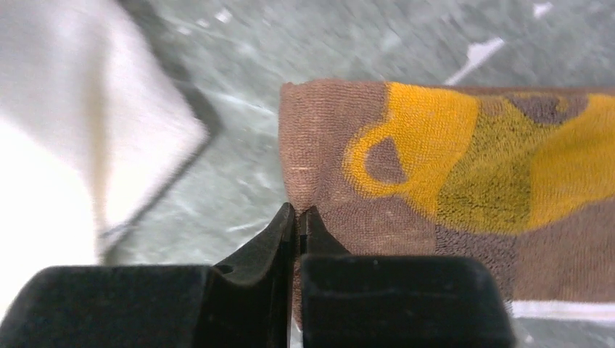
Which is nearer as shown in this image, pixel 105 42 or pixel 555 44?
pixel 105 42

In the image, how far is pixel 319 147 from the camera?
15.1 centimetres

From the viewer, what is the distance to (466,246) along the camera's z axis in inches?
6.62

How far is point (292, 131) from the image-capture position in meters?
0.15

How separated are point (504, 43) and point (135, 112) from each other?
19.0cm

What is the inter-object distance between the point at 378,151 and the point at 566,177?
0.10 m

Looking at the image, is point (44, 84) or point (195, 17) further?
point (195, 17)

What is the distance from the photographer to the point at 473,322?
3.0 cm

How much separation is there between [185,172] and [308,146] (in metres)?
0.07

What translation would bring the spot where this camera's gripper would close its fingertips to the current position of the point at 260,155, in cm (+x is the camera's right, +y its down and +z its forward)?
(-2.3, -2.8, 2.3)

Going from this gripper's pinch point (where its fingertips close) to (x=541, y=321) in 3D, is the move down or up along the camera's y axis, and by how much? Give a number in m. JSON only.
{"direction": "down", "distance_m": 0.071}

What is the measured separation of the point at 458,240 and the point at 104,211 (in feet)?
0.60

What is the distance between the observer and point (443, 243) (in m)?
0.17

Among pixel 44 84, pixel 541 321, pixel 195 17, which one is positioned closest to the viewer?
pixel 44 84

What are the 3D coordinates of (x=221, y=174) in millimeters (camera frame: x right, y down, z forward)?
(-50, 1, 173)

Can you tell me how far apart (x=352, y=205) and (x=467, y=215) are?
62 millimetres

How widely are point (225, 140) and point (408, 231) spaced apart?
0.11 m

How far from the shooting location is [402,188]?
0.16 metres

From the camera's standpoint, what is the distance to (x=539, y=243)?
0.556 feet

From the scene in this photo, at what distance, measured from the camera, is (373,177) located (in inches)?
6.33

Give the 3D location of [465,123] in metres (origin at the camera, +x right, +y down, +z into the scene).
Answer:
(0.076, -0.025, 0.158)

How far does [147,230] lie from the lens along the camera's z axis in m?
0.18

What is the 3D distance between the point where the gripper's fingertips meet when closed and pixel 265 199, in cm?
3.4

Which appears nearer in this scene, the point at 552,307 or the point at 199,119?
the point at 199,119

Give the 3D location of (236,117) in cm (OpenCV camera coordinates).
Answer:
(-4.1, -2.9, 16.8)

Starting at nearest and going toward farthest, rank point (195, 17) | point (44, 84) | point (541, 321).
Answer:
point (44, 84) < point (195, 17) < point (541, 321)

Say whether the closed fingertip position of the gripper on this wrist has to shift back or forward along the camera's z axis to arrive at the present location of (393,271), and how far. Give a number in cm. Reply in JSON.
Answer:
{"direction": "back", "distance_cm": 11.6}
